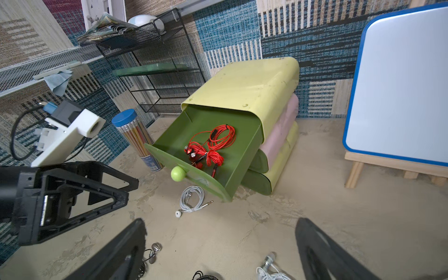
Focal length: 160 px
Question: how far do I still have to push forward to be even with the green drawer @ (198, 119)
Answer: About 30.5 cm

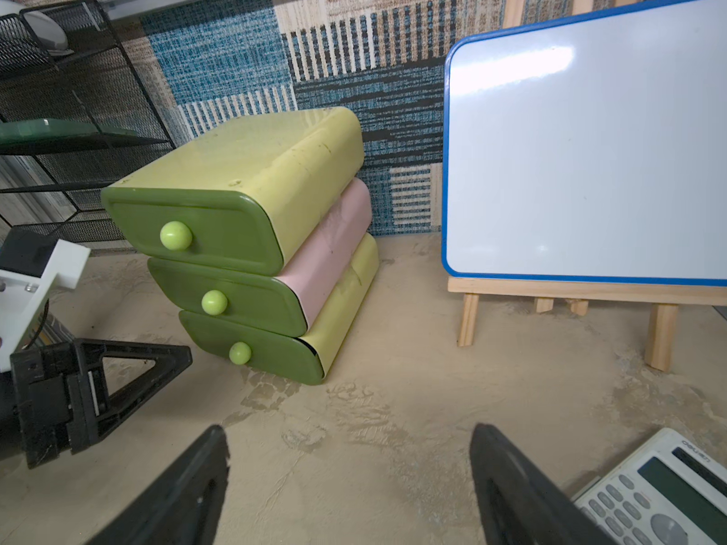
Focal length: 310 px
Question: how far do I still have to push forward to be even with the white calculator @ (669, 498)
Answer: About 7.0 cm

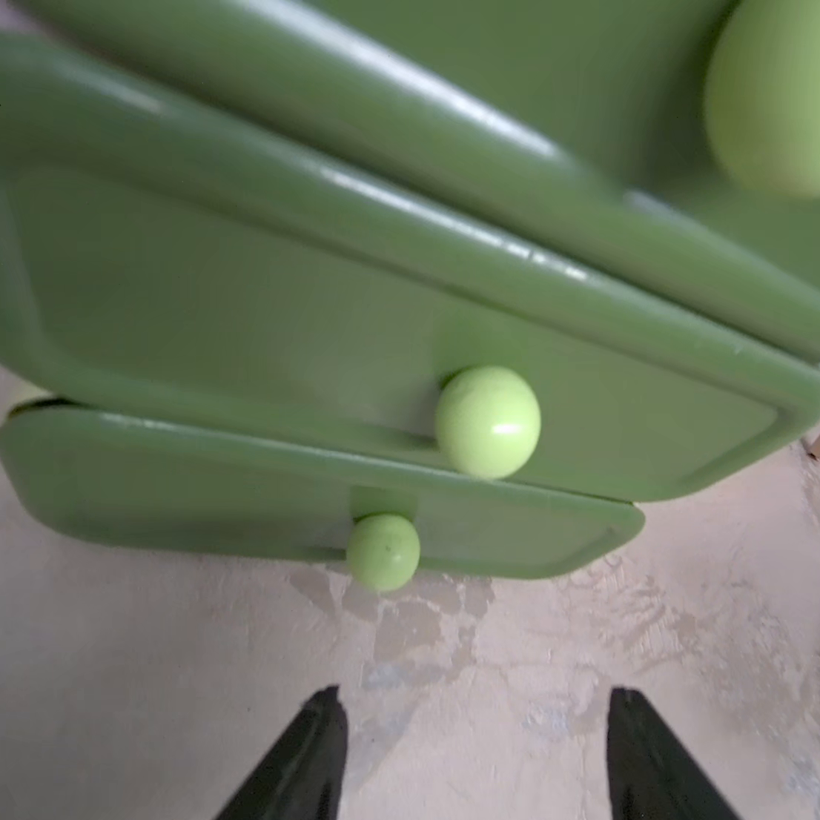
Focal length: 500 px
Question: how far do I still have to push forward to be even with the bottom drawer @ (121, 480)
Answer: About 4.5 cm

